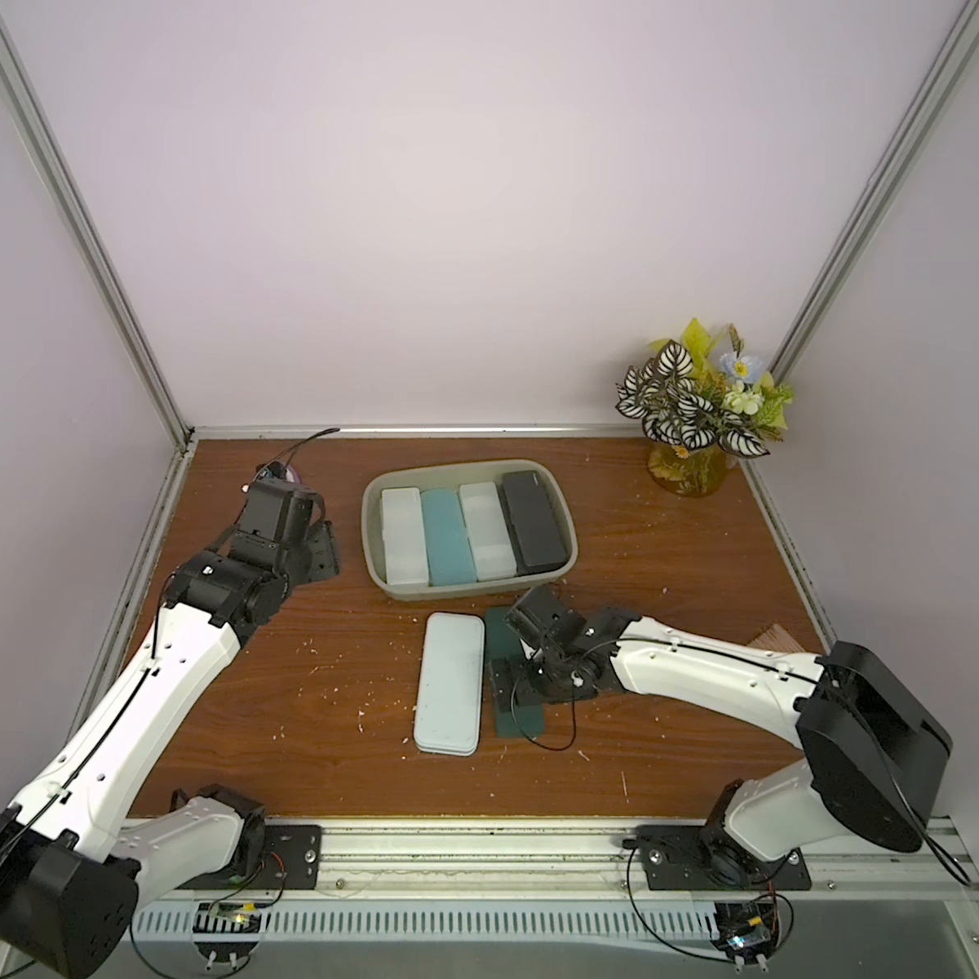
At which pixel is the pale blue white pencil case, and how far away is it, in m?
(452, 653), 0.903 m
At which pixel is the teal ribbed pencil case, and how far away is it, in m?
(449, 548), 1.035 m
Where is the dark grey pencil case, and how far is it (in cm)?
(538, 539), 101.0 cm
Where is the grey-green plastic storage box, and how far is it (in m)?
(485, 524), 1.056 m
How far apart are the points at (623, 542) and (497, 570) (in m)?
0.242
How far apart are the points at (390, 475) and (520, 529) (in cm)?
25.7
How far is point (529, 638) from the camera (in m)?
0.696
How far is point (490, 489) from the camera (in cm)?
110.4
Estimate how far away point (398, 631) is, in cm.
95.4
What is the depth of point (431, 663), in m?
0.890
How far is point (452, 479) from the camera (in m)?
1.113
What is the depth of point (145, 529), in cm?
115.2
